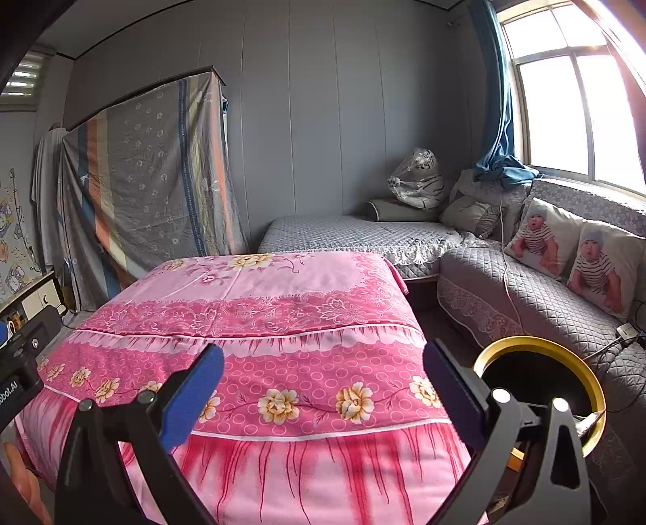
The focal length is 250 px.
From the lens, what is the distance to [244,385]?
26.9 centimetres

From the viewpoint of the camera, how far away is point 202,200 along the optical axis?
137.8cm

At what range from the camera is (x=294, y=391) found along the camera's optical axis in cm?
26.0

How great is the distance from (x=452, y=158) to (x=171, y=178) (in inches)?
94.02

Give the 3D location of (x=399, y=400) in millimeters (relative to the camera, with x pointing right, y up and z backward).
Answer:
(82, -134, -234)

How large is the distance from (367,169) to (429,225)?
2.396 feet

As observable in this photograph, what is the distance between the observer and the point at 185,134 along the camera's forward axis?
1197 millimetres

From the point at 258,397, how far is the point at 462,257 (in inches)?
43.40

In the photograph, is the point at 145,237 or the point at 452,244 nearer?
the point at 452,244

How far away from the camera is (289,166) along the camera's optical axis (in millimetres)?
1873

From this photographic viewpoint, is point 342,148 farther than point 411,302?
Yes

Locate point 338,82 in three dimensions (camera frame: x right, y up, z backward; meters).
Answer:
(0.127, 1.629, -1.630)

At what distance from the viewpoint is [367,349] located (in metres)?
0.318

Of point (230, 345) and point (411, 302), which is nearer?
point (230, 345)

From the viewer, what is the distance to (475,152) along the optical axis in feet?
6.284

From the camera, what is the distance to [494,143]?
1.310 metres

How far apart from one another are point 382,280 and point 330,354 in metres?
0.258
